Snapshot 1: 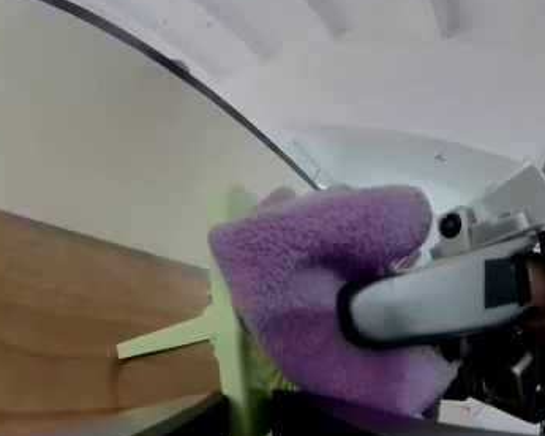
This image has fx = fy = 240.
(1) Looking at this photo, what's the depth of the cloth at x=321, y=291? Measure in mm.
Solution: 74 millimeters.
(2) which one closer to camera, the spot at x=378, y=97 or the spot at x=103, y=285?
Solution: The spot at x=103, y=285.
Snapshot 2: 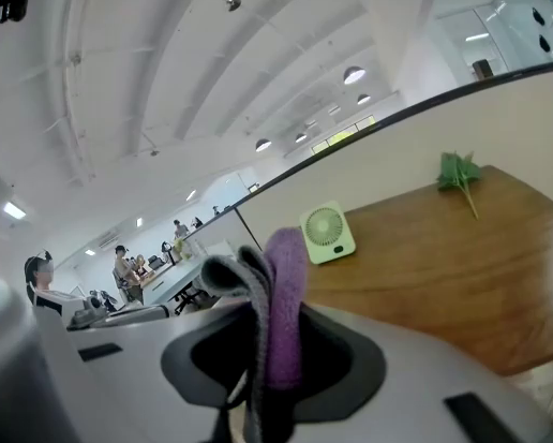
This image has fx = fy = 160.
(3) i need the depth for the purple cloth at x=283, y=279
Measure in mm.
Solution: 99 millimeters.
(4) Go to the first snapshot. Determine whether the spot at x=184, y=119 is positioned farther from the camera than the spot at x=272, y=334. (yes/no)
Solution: Yes.
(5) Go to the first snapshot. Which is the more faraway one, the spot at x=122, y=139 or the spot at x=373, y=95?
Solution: The spot at x=373, y=95.
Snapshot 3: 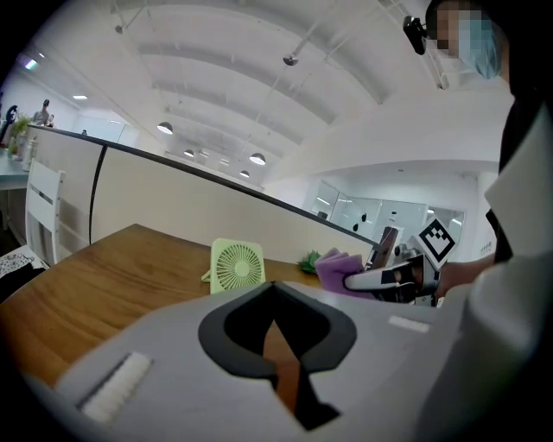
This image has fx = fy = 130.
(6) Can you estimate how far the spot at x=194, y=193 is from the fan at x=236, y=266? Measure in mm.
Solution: 348 millimeters.
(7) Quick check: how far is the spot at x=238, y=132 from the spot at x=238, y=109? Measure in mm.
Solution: 1006 millimeters.
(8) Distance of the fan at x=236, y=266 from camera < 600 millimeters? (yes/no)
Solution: Yes.
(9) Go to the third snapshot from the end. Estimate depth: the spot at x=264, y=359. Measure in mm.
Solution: 96 millimeters.
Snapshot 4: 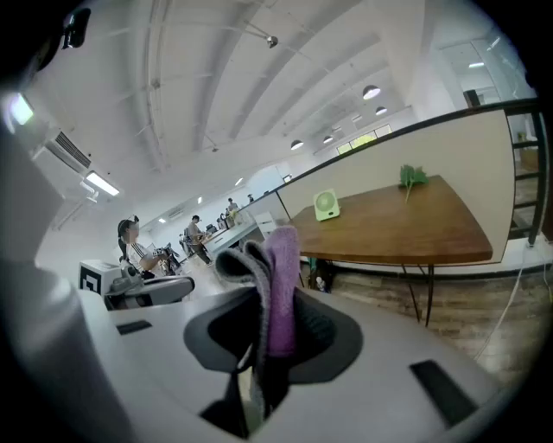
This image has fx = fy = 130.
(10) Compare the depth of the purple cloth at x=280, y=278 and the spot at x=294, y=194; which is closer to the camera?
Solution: The purple cloth at x=280, y=278.
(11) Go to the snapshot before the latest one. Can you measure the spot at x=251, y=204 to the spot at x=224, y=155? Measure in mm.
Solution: 5916 millimeters.
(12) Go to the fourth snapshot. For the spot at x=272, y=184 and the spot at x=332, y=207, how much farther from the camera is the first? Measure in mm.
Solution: 4631 millimeters.
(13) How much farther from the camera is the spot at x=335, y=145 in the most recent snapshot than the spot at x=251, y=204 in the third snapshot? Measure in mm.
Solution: 4830 millimeters.
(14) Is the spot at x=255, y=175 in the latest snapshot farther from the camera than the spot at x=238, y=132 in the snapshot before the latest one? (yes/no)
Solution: Yes.
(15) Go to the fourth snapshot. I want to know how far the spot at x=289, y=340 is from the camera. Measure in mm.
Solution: 80 millimeters.
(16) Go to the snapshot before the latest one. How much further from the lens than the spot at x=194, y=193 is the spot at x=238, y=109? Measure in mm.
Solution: 2660 millimeters.
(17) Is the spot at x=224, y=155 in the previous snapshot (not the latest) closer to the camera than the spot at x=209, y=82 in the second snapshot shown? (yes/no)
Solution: No.
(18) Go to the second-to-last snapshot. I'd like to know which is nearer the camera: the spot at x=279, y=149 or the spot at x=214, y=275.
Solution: The spot at x=214, y=275.
